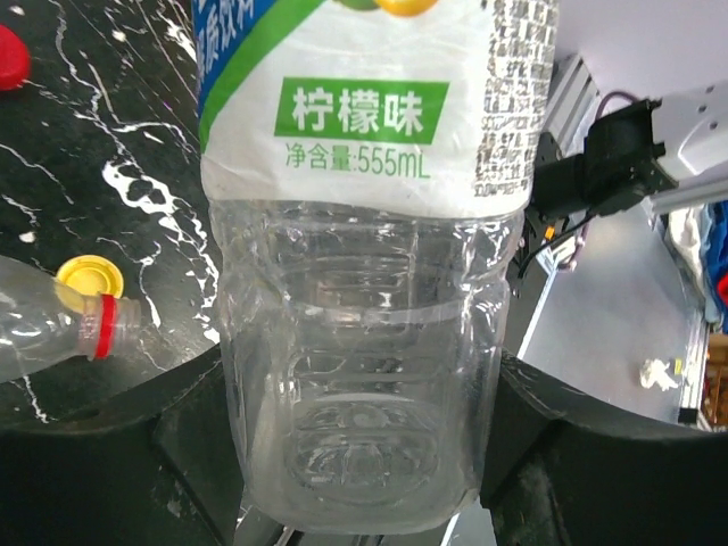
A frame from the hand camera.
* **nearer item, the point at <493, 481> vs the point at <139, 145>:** The point at <493, 481>.
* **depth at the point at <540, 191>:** 49.3 centimetres.
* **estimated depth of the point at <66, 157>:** 24.3 centimetres.
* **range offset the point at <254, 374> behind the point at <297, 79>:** 2.7 centimetres.
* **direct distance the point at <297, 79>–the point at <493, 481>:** 9.2 centimetres.
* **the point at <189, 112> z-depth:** 29.0 centimetres.
